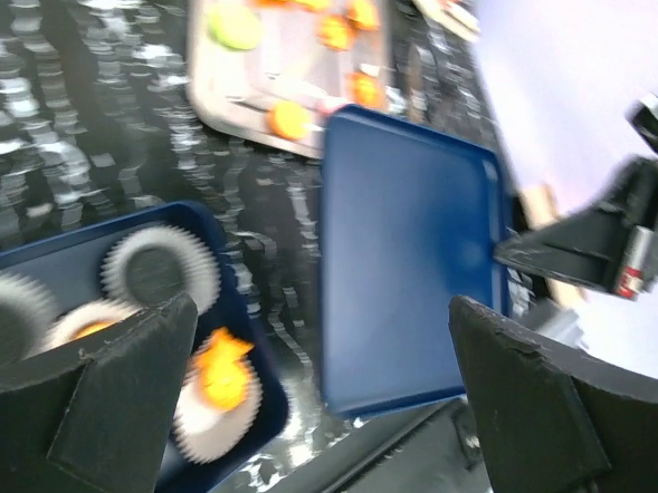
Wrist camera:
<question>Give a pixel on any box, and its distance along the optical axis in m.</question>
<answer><241, 311>, 0.33 metres</answer>
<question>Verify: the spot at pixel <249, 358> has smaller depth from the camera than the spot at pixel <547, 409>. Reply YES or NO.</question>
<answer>NO</answer>
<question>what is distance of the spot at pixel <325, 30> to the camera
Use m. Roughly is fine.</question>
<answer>~0.52 metres</answer>
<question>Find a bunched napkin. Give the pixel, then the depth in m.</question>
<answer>I can't tell, because I don't see any bunched napkin.</answer>
